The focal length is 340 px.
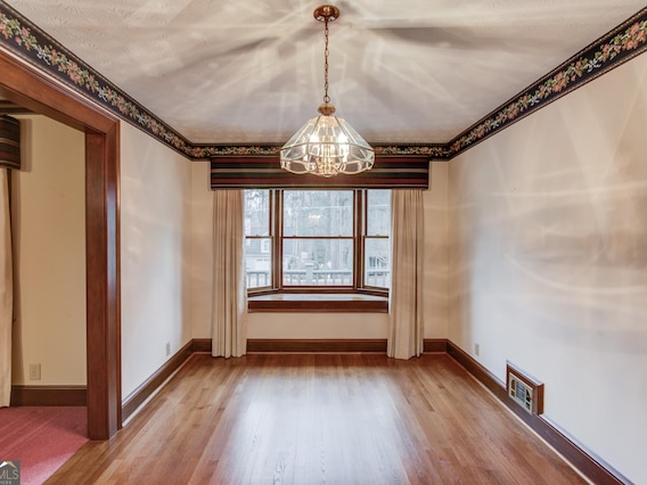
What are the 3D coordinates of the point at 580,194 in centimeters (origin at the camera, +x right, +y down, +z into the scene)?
(157, -30, 211)

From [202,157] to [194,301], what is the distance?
68.4 inches

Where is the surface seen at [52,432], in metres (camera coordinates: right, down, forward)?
(-1.98, 1.38, 2.38)

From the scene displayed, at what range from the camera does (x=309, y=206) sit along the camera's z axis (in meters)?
4.37

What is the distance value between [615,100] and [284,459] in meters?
2.86

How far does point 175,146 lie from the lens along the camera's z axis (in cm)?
353

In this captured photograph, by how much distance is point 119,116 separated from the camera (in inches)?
98.3

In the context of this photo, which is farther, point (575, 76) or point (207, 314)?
point (207, 314)

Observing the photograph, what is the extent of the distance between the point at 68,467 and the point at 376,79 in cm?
322

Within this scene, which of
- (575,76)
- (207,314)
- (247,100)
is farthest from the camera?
(207,314)

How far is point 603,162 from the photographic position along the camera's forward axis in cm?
195

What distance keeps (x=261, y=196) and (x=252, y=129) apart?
105 cm

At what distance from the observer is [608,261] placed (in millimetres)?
1914

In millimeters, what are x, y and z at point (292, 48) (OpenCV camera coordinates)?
(-186, -1131, 1947)

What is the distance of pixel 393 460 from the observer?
85.6 inches

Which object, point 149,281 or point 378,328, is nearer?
point 149,281

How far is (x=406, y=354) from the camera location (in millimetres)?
3935

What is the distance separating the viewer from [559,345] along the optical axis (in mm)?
2274

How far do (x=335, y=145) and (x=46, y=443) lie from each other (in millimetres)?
2776

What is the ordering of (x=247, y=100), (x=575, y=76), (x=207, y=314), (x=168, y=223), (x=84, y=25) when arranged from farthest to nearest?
1. (x=207, y=314)
2. (x=168, y=223)
3. (x=247, y=100)
4. (x=575, y=76)
5. (x=84, y=25)

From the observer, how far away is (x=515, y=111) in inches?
107

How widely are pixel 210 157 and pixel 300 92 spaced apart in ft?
6.05

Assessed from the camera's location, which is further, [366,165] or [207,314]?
[207,314]
